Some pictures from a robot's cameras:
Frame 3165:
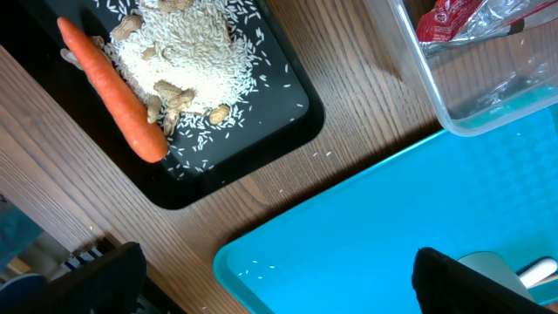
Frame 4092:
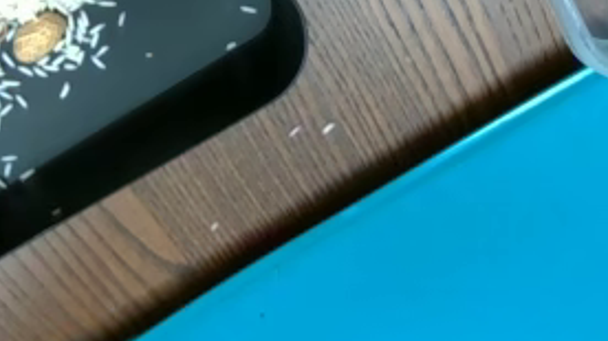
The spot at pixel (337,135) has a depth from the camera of 0.299 meters.
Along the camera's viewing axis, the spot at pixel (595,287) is 0.347 meters out.
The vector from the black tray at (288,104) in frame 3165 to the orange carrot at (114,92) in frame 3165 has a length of 0.153 meters.
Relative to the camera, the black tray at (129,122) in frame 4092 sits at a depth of 0.285 meters.
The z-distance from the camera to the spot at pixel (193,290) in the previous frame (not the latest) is 0.388 meters.
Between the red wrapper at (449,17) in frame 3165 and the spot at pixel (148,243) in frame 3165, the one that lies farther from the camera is the spot at pixel (148,243) in frame 3165.
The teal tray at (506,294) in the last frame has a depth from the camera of 0.344 meters.
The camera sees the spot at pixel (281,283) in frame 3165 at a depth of 0.375 meters.
